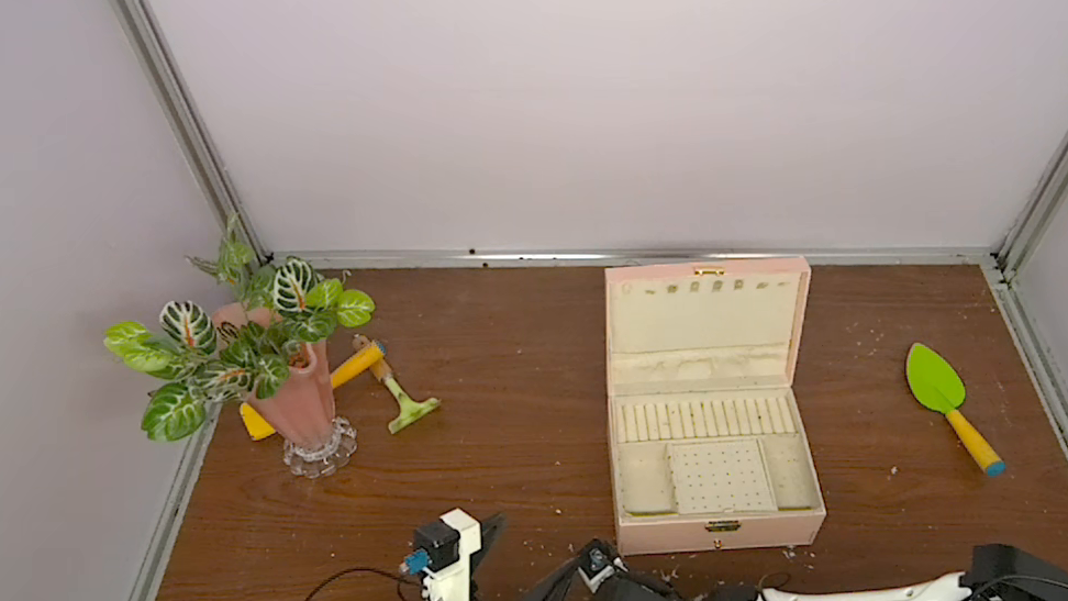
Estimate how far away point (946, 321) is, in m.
1.166
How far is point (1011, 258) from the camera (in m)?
1.245
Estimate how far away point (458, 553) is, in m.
0.659
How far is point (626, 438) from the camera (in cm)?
95.0
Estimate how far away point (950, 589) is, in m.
0.496
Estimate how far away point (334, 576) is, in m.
0.581
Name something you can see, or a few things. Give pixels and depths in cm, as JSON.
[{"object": "green toy trowel yellow handle", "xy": [933, 380], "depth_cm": 109.1}, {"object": "potted plant pink vase", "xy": [265, 346], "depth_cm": 87.4}, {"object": "yellow green toy rake", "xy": [410, 410], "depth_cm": 105.3}]
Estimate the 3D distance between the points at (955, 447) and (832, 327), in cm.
23.6
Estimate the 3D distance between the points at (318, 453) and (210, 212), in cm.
42.1
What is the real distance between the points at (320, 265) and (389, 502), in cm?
47.4
